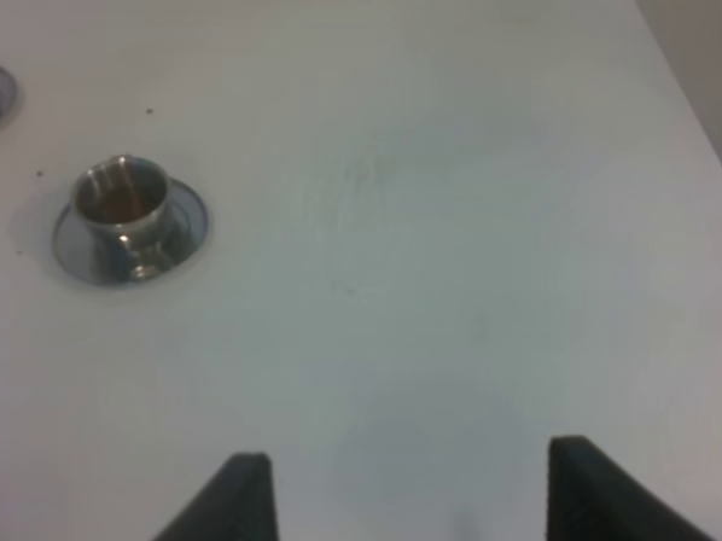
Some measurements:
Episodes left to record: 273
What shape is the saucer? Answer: The saucer is round and flat.
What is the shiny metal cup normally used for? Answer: Holding a drink
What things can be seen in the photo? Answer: A metal cup on a saucer, part of another round metal item at the left edge, a few small dark specks, a pale tabletop and two dark gripper fingers.
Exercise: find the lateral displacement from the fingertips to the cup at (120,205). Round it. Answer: 16 centimetres to the left to line up with the cup at (120,205).
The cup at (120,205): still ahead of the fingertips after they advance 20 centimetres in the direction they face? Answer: Yep.
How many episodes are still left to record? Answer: There are 273 episodes left to record.
